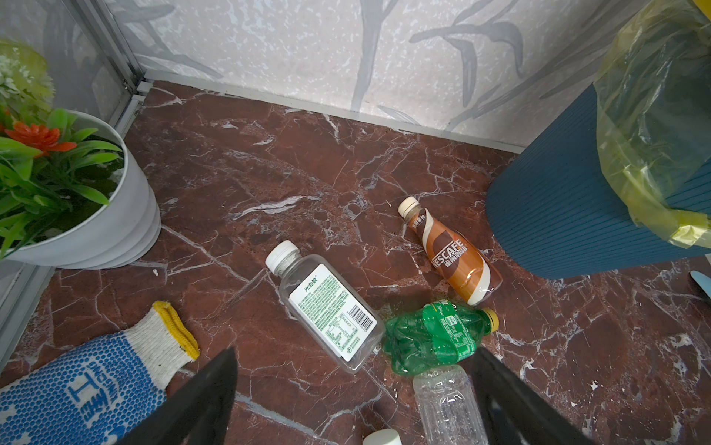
If a tool sits on the right side of the brown bottle seen at (457, 260) in the camera's view and pushes it sideways, will the brown bottle seen at (457, 260) move away from the gripper?
=> no
Tearing strips off a print of this image starting at its bottom, which of the brown bottle seen at (457, 260) or the crushed green bottle seen at (435, 336) is torn away first?
=> the crushed green bottle
